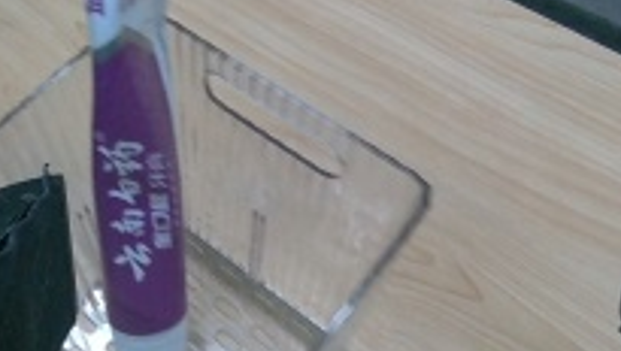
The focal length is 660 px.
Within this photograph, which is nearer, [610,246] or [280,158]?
[280,158]

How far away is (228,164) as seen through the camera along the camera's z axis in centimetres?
23.3

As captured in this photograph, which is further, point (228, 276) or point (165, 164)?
point (228, 276)

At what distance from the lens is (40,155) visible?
0.203 meters

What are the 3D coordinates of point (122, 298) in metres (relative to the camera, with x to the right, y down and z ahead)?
(-0.063, 0.041, 0.219)

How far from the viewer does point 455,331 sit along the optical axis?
10.93 inches

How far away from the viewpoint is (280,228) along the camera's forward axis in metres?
0.238

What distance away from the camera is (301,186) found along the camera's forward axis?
0.214m

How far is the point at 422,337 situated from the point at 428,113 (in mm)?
122

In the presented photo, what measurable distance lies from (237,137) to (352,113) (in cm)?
13.2

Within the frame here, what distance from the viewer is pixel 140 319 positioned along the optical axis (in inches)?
8.84

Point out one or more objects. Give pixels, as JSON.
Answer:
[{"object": "clear plastic box", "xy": [319, 255]}]

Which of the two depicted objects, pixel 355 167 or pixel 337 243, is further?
pixel 337 243

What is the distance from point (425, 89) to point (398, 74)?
0.017 metres

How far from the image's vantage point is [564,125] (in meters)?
0.348

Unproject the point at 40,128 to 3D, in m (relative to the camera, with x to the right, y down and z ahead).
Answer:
(-0.082, -0.014, 0.197)

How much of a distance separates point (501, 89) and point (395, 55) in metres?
0.060

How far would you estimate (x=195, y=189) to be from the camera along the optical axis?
260mm
